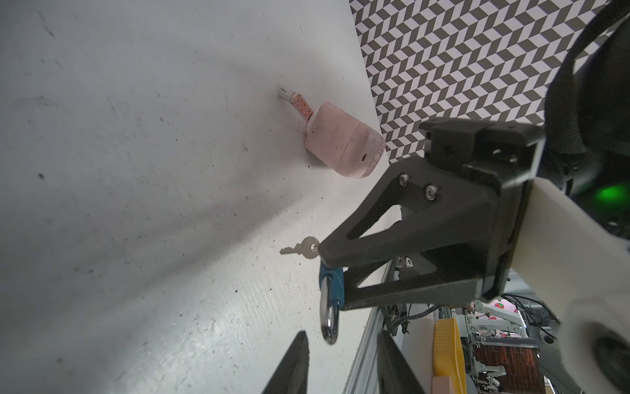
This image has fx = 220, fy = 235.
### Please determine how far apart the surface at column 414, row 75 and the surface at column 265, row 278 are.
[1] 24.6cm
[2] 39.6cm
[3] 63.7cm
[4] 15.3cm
[3] 63.7cm

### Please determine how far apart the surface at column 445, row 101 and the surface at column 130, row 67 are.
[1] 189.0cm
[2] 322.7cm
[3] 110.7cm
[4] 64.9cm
[4] 64.9cm

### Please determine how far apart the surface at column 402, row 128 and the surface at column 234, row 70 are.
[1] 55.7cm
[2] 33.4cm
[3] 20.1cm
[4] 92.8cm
[1] 55.7cm

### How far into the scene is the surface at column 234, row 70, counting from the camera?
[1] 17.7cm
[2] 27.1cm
[1] 17.7cm

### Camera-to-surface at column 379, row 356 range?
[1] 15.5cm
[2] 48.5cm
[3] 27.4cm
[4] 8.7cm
[4] 8.7cm

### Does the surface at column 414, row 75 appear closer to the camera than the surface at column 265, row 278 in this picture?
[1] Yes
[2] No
[2] No

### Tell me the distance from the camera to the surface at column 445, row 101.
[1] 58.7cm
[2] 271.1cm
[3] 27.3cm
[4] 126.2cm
[1] 58.7cm

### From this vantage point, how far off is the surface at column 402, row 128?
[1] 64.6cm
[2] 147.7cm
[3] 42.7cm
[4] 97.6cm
[1] 64.6cm

